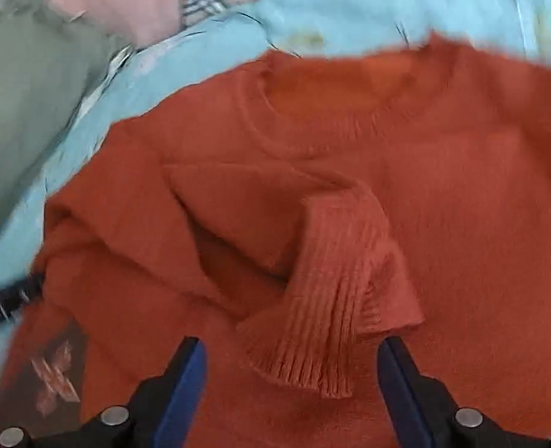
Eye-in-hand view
Does pixel 434,59 fall at a range of less than 3 inches from the camera?
A) No B) Yes
-> A)
Looking at this photo, would you say pixel 189,368 is nearer to the camera than pixel 179,159?
A) Yes B) No
-> A)
Find the distance between pixel 57,160 and the camera.
A) 5.9 inches B) 10.4 inches C) 18.4 inches
-> C)
Tell me the distance from the camera to pixel 305,418.
A) 17.9 inches B) 5.5 inches C) 10.0 inches D) 32.2 inches
-> B)
What distance separates pixel 305,418 from pixel 179,159?
A) 15.2 inches B) 4.6 inches C) 27.6 inches D) 8.3 inches
-> D)
Compute the depth of pixel 159,75 in camera coordinates.
A) 16.2 inches B) 8.6 inches C) 30.3 inches D) 56.7 inches
-> A)
What's the camera depth reading for pixel 61,152?
A) 18.7 inches B) 10.6 inches C) 6.1 inches D) 32.7 inches
-> A)
